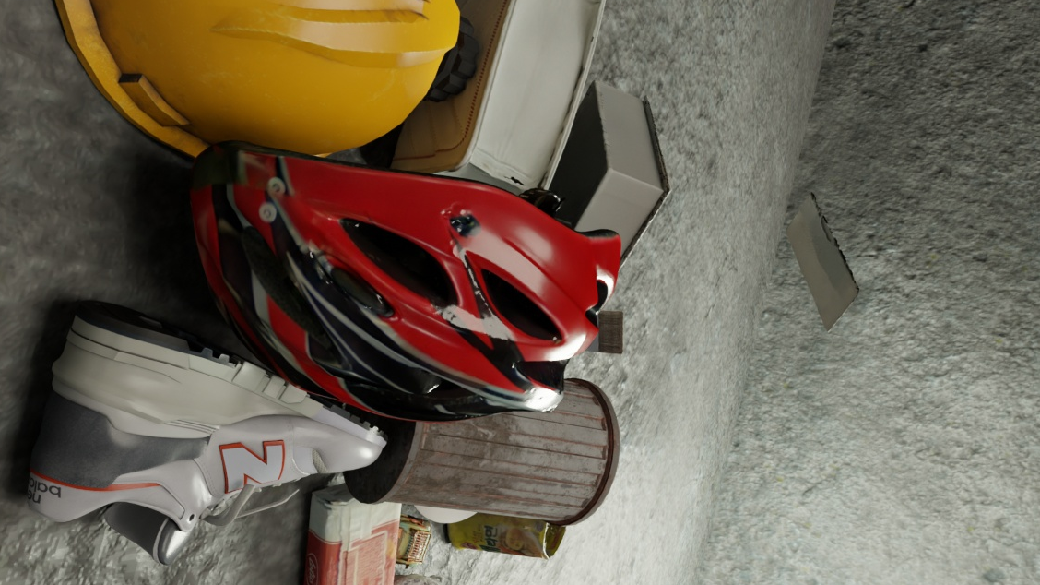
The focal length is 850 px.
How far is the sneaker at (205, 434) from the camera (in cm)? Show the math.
Opposite edges: (68, 329), (376, 459)
Actual size across the line of sight ≈ 20.1 cm
Size in the image = √((376 − 68)² + (459 − 329)²) = 334 px
Distance = focal length × actual size / size in the image = 850 × 20.1 / 334 = 51.2 cm
